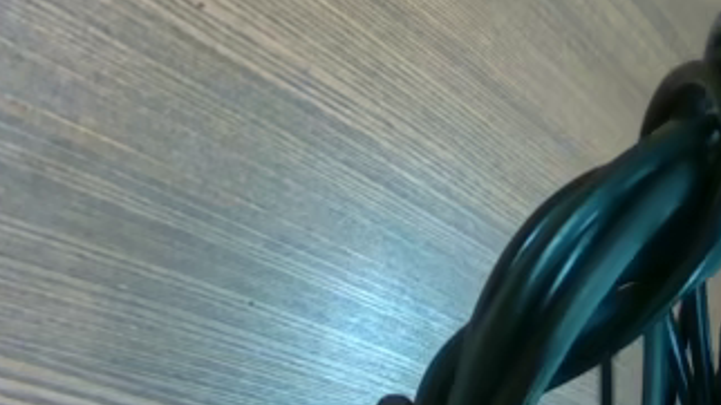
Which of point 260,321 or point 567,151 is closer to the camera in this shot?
point 260,321

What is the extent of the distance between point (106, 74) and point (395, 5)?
0.403 feet

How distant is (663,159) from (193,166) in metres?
0.212

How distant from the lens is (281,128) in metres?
0.289

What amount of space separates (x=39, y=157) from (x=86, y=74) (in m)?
0.030

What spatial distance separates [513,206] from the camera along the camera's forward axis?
14.49 inches

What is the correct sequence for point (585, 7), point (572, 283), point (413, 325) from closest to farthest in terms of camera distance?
point (572, 283), point (413, 325), point (585, 7)

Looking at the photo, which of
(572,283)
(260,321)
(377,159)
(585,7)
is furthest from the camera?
(585,7)

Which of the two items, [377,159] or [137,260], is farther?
[377,159]

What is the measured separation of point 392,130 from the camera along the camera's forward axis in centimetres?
31.9

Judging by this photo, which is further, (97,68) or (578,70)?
(578,70)

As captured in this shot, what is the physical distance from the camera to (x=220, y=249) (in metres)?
0.282

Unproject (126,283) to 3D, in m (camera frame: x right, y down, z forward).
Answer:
(-0.080, 0.028, 0.265)

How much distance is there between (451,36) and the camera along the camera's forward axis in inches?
13.02

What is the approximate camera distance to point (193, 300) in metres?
0.279

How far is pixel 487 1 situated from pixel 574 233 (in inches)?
11.07

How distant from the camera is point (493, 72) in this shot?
0.348 metres

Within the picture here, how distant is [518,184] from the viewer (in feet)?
1.204

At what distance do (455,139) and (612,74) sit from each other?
0.124 metres

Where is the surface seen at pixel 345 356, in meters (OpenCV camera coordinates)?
(-0.005, 0.067, 0.321)

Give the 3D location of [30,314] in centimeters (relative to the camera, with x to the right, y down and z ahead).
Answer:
(-10.5, 3.6, 24.9)

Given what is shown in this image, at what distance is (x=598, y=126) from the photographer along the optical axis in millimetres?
399

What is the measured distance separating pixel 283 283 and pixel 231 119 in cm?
6.9
